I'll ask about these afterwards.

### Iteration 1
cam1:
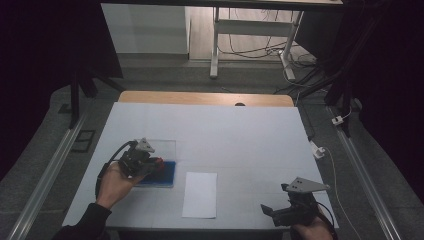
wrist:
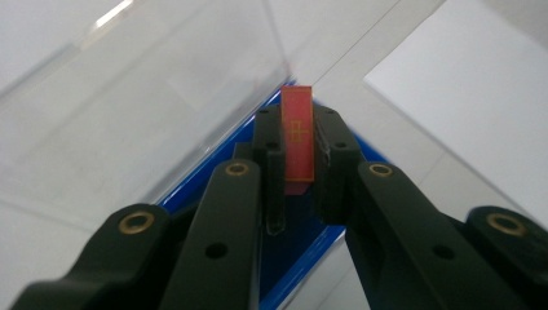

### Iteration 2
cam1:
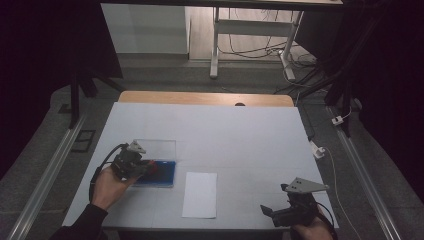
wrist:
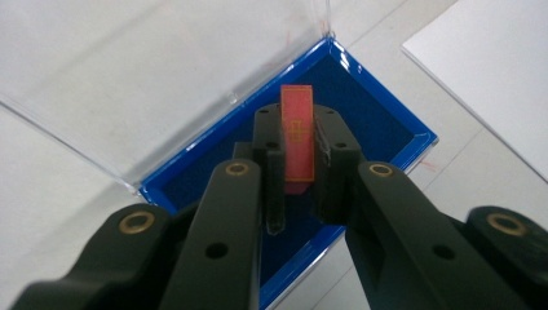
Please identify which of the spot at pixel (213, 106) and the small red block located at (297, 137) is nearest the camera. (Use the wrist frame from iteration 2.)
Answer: Looking at the spot at pixel (213, 106) and the small red block located at (297, 137), what sits nearer the lens is the small red block located at (297, 137).
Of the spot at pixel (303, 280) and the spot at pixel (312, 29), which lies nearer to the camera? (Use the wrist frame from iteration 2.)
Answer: The spot at pixel (303, 280) and the spot at pixel (312, 29) differ in depth, and the closer of them is the spot at pixel (303, 280).
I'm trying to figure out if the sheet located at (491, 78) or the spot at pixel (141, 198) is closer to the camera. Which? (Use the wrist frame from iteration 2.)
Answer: Weighing the sheet located at (491, 78) against the spot at pixel (141, 198) for camera distance, the nearer is the spot at pixel (141, 198).
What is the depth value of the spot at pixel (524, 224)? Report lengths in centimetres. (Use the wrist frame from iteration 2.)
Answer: The spot at pixel (524, 224) has a depth from the camera of 6.3 centimeters.
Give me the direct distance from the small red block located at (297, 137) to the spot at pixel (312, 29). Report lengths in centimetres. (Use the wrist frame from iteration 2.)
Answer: The distance from the small red block located at (297, 137) to the spot at pixel (312, 29) is 10.6 centimeters.
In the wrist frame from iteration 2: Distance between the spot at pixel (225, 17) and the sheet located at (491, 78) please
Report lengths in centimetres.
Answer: The distance separating the spot at pixel (225, 17) and the sheet located at (491, 78) is roughly 17.1 centimeters.
